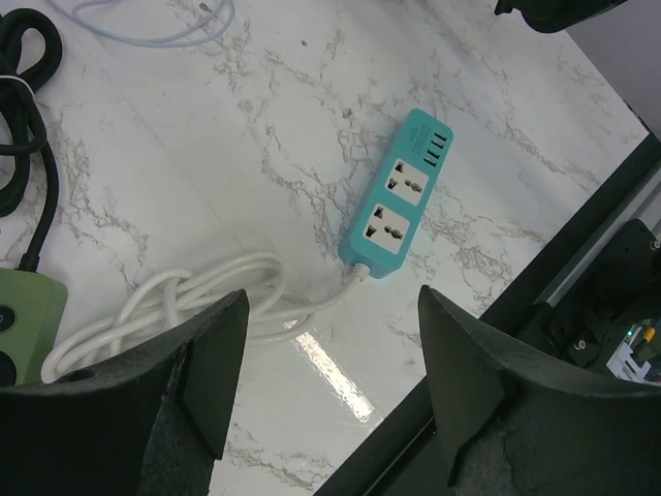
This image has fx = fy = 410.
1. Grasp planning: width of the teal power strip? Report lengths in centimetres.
Looks like 5.3 centimeters.
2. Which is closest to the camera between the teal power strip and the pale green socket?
The pale green socket, by the look of it.
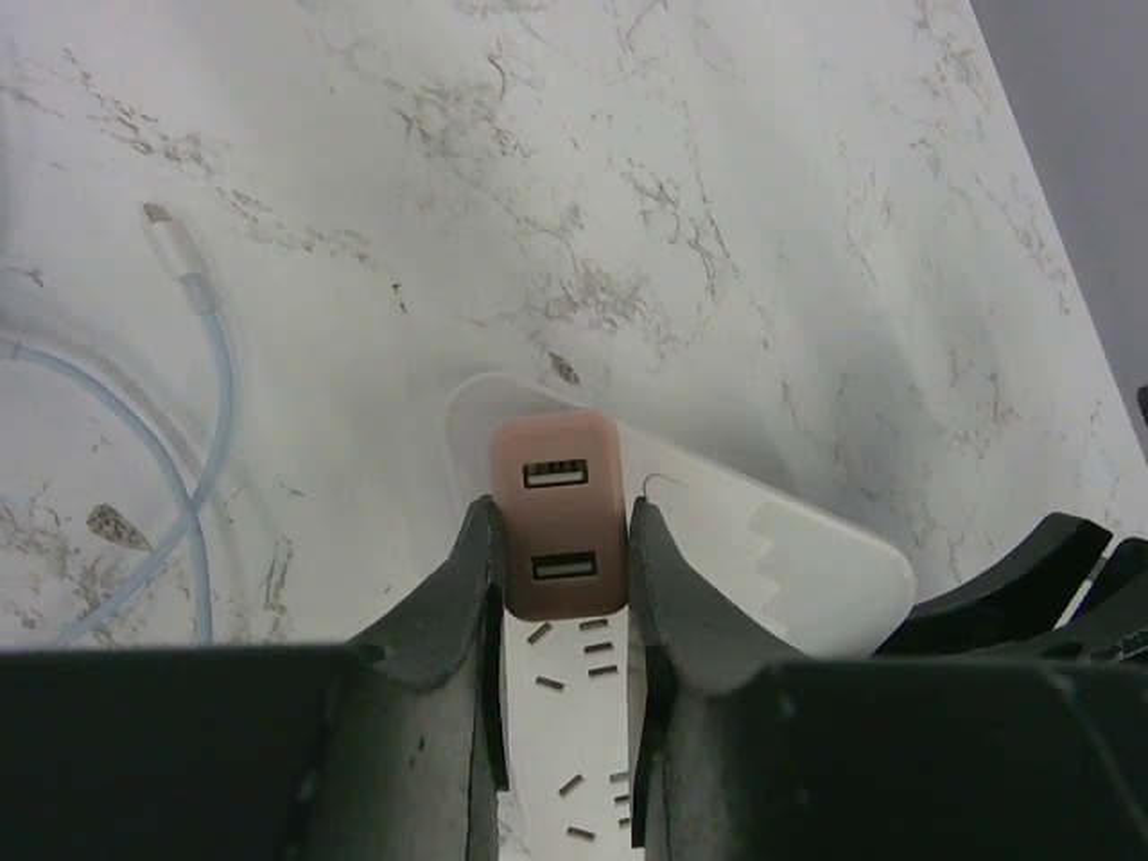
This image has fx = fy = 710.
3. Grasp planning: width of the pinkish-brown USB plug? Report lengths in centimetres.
Looks like 2.3 centimeters.
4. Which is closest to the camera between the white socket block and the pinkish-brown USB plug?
The pinkish-brown USB plug, by the look of it.
